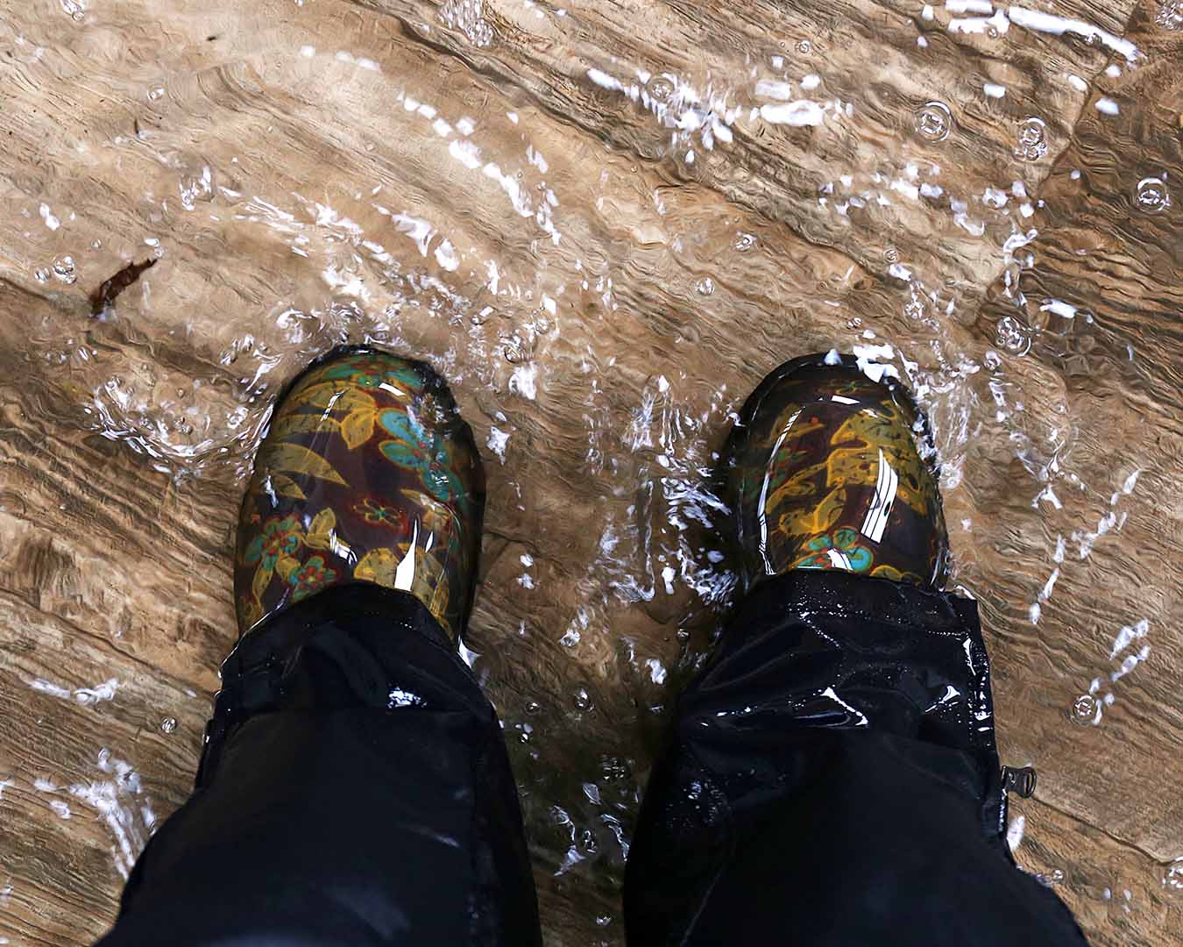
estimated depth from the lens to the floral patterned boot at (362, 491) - 55.2 cm.
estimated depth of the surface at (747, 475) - 57.1 cm.
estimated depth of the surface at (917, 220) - 57.8 cm.
